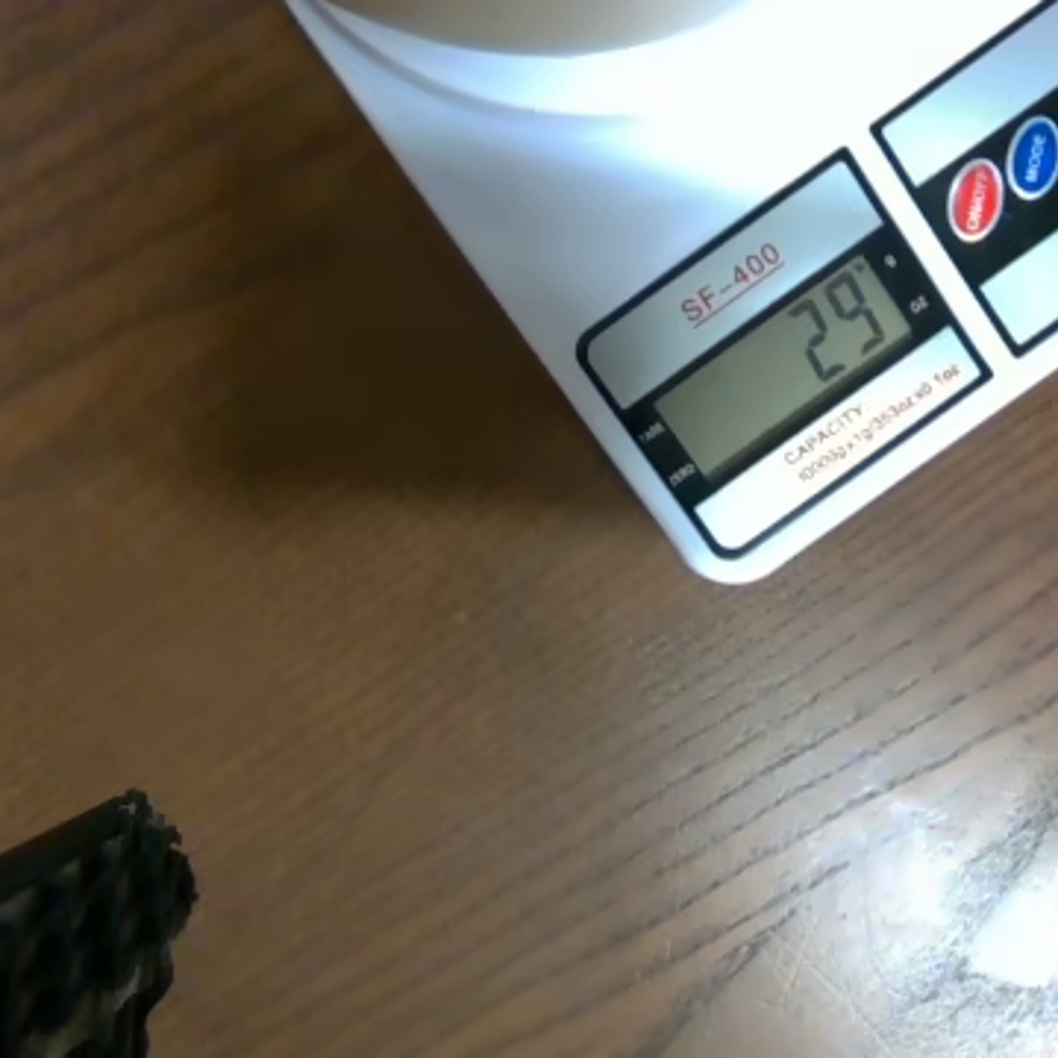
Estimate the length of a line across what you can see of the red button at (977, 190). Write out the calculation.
Physical size ≈ 1.6 cm
Edges: (967, 242), (983, 161)
Size in pixels = sqrt((983 - 967)^2 + (242 - 161)^2) = 83 px
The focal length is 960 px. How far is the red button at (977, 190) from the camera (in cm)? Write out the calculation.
Depth = focal length * physical size / size in pixels = 960 * 1.6 / 83 = 18.5 cm
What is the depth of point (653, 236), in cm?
18.9
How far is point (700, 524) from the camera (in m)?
0.20
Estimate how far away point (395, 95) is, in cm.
18.5
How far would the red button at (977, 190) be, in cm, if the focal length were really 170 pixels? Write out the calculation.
Depth = focal length * physical size / size in pixels = 170 * 1.6 / 83 = 3.3 cm
